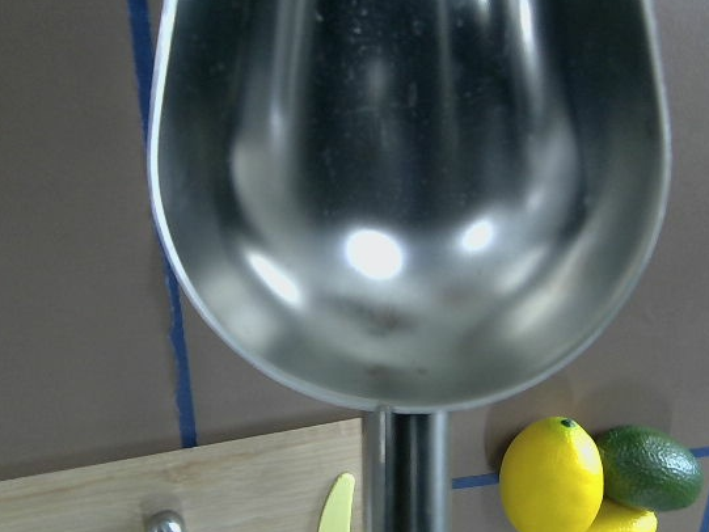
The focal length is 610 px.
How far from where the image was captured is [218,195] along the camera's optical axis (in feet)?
0.47

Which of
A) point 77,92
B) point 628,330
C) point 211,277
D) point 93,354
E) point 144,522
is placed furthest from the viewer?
point 628,330

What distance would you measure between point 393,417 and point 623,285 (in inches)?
2.57

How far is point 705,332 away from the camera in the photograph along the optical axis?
42.4 centimetres

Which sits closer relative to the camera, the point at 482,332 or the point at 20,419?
the point at 482,332

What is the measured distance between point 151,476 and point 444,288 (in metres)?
0.30

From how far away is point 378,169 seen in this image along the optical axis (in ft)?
0.49

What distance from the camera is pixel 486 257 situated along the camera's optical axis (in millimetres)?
148

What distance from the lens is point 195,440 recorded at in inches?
15.31

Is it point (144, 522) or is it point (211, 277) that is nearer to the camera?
point (211, 277)

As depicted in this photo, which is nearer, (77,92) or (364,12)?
(364,12)

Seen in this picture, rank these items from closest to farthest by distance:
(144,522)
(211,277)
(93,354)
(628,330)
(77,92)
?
(211,277)
(77,92)
(93,354)
(144,522)
(628,330)

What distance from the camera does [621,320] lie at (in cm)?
40.7

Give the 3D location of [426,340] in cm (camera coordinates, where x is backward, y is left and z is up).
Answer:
(-13.9, -1.6, -1.7)

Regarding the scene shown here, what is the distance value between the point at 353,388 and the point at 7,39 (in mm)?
265

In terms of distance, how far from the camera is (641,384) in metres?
0.43

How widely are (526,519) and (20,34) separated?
16.00 inches

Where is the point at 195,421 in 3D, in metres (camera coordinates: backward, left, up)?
(-0.383, 0.100, -0.098)

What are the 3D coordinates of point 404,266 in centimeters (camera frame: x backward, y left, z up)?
(-14.7, -1.2, 0.0)

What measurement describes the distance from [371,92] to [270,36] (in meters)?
0.03

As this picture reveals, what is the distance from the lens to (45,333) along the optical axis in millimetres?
345

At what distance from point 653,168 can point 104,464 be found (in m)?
0.36

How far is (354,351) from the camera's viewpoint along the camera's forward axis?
0.14 metres
